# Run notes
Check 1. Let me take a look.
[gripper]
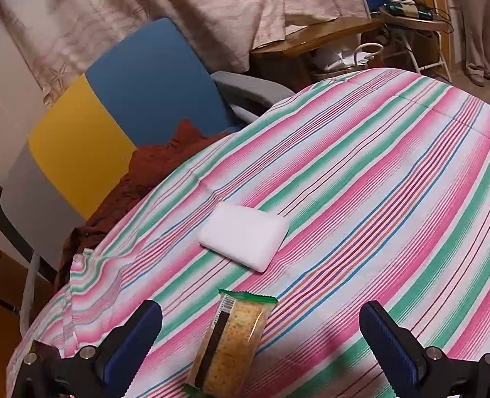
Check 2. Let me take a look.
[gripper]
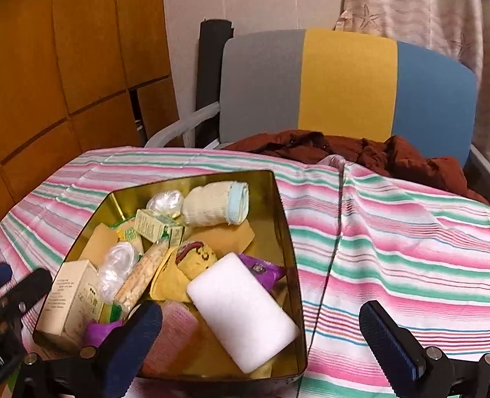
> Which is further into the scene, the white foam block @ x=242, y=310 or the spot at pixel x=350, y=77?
The spot at pixel x=350, y=77 is more distant.
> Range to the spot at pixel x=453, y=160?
Approximately 38.2 cm.
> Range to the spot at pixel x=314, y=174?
Estimated at 42.6 cm.
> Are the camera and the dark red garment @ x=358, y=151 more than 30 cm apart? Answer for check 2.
yes
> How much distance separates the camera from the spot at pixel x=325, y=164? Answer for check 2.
Roughly 50.8 cm.
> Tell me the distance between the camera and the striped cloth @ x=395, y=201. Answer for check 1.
Roughly 20.6 cm.
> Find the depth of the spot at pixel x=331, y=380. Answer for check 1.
13.0 cm.
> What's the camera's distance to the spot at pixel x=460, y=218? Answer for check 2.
That's 29.7 cm.
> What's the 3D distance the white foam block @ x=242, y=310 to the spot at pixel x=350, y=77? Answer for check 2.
The distance is about 91.9 cm.
